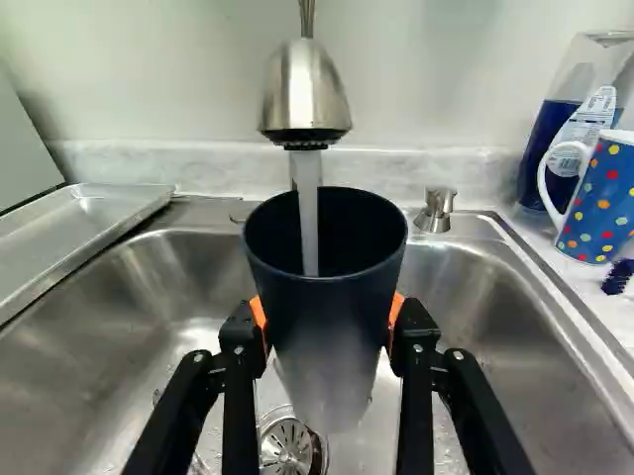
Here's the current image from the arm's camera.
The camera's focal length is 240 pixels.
Between the stainless-steel sink near (149, 282) and the brushed-metal faucet near (306, 88), the distance is thirty-eight centimetres.
In this image, the depth of the shallow metallic tray near (84, 222) is roughly thirty-seven centimetres.
The brushed-metal faucet near (306, 88) is at a depth of twelve centimetres.
The distance between the camera and the stainless-steel sink near (149, 282) comes out to thirty-six centimetres.
The distance between the lens and pixel (493, 119) is thirty-seven centimetres.
In the real scene, pixel (122, 262) and pixel (209, 382) are separated by thirty-one centimetres, point to point.
Measured from the camera, the farther of pixel (209, 382) and pixel (543, 347) is pixel (543, 347).
Seen from the camera, pixel (286, 248) lies at a depth of fourteen centimetres.
